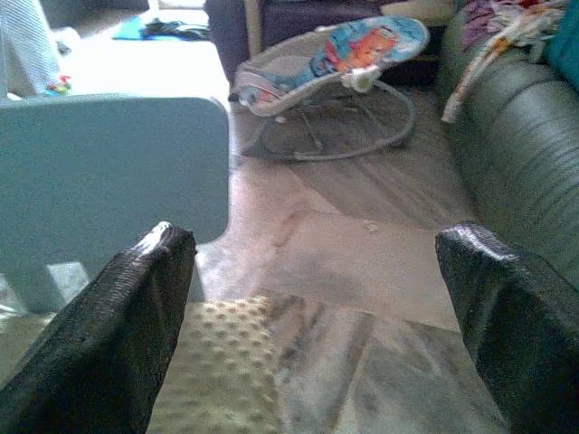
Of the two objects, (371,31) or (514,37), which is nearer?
(514,37)

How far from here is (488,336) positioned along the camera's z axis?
0.257 ft

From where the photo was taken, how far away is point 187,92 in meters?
0.36

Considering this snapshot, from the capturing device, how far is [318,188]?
1.18 meters

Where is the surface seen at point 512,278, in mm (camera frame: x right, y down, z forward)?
(42, 12, 70)

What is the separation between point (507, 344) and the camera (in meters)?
0.07

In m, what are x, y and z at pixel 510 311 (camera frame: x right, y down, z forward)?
(0.042, 0.019, 0.070)

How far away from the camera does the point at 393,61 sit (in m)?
1.14

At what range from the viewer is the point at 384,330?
854 mm

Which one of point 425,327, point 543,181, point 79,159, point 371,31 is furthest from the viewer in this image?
point 371,31

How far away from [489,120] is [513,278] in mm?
969

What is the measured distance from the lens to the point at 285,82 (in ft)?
4.41

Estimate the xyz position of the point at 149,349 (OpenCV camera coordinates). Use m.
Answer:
(-0.028, 0.027, 0.072)

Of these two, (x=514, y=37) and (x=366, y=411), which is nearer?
(x=366, y=411)

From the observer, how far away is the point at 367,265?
0.97m

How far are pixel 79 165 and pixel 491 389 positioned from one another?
397 mm

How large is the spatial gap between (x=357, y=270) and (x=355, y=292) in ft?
0.21

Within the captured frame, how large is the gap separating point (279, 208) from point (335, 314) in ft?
1.23

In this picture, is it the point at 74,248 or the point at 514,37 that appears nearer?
the point at 74,248

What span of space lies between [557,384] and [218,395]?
36.7 cm

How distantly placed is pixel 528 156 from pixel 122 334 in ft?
2.85

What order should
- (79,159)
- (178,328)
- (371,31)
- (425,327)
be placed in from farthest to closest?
(371,31) > (425,327) > (79,159) > (178,328)

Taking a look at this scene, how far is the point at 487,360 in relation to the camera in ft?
0.26
